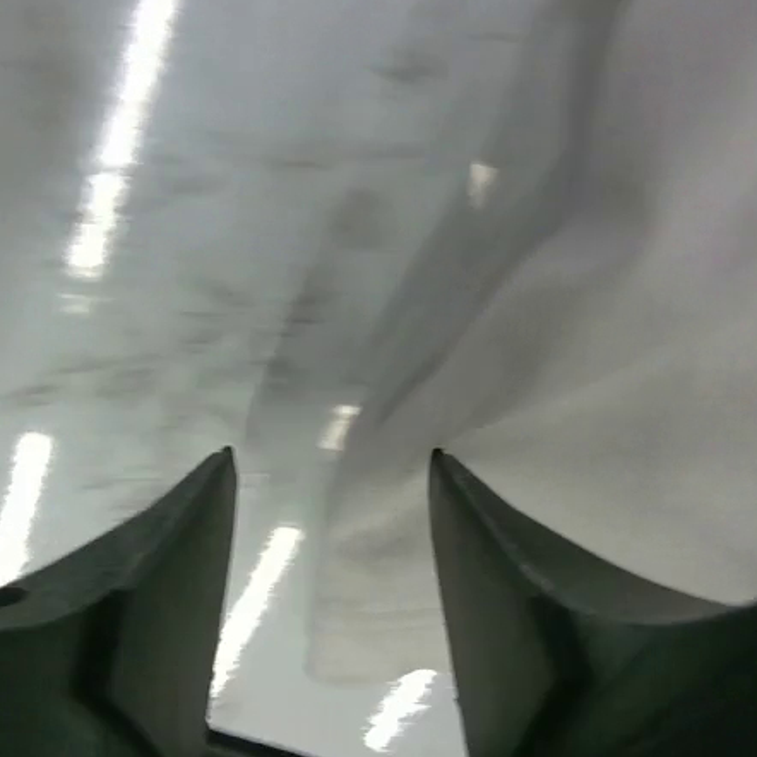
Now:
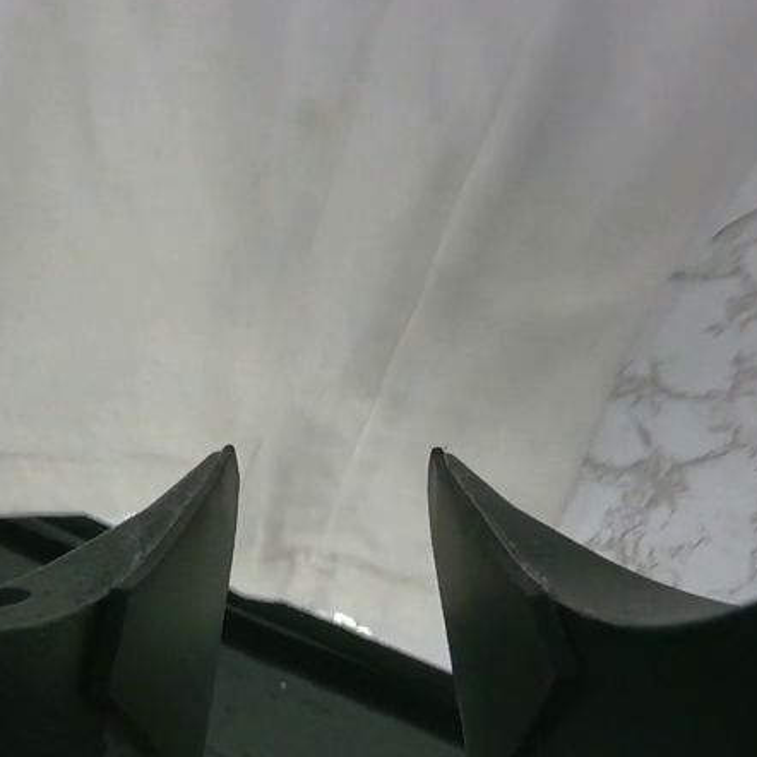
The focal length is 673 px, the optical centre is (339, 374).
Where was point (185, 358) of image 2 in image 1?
hidden
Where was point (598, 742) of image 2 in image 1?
on the gripper
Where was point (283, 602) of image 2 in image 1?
out of view
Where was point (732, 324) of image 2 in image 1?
out of view
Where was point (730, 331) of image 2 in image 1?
out of view
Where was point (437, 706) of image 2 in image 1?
out of view
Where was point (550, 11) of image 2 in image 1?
out of view
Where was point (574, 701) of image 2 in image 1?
on the gripper
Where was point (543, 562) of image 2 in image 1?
on the gripper
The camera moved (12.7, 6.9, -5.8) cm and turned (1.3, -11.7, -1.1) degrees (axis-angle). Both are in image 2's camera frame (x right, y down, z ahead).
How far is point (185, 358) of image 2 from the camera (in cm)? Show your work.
Match in image 1: hidden, so can't triangulate
Depth ≈ 23.1 cm
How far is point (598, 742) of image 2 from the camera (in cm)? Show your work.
Match in image 1: it moves with the camera, so can't triangulate
Depth ≈ 5.9 cm
